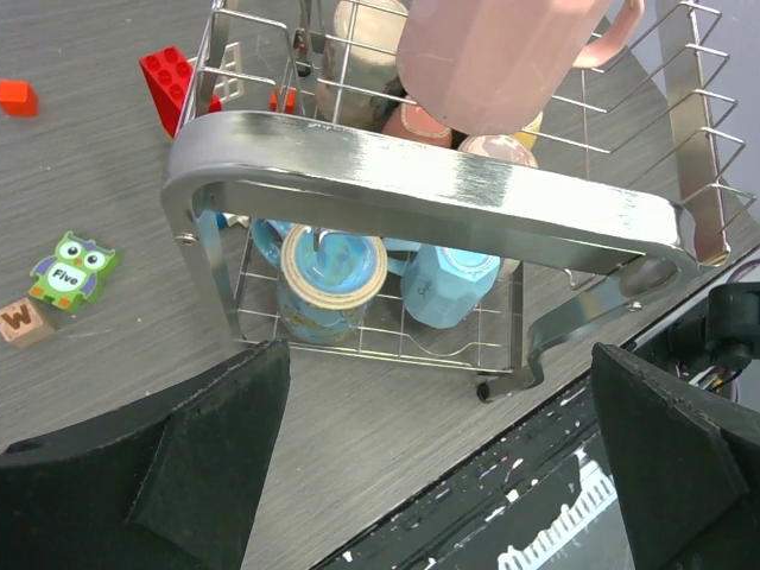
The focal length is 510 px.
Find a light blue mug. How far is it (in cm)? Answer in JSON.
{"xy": [449, 276], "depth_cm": 44.0}
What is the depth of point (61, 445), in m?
0.073
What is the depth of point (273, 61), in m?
0.633
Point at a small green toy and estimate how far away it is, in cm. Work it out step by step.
Location: (71, 272)
Opposite edges: (57, 306), (86, 240)
Apparent size = sqrt((86 - 57)**2 + (306 - 240)**2) = 72 px
Real size ~ 6.8 cm
Distance from the camera = focal length * real size / apparent size = 510 * 6.8 / 72 = 48.2 cm
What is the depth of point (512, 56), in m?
0.213
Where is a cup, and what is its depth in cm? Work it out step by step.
Location: (330, 282)
Opposite edges: (277, 279), (375, 295)
Apparent size = sqrt((375 - 277)**2 + (295 - 279)**2) = 99 px
Real size ~ 7.5 cm
Distance from the camera = focal length * real size / apparent size = 510 * 7.5 / 99 = 38.6 cm
